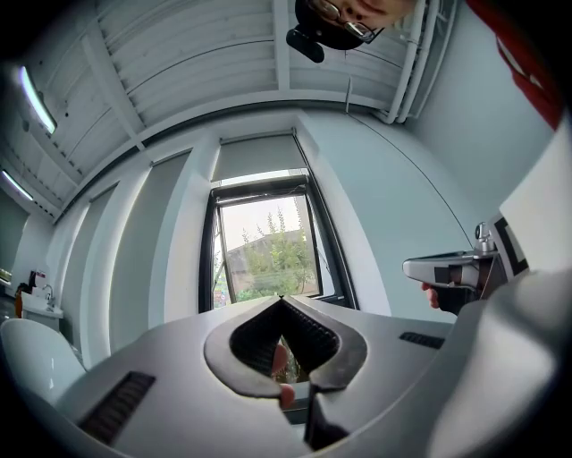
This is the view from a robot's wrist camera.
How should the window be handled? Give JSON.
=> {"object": "window", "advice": "Move it gently by its frame and avoid pressing on the glass."}
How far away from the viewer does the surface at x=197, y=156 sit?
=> 0.73 m
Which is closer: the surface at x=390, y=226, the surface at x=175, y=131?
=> The surface at x=390, y=226
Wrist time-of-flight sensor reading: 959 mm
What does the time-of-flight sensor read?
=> The time-of-flight sensor reads 959 mm.
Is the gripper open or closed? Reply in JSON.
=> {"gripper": "closed"}
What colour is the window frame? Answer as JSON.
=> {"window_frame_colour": "black"}
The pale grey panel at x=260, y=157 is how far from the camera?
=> 1.02 m
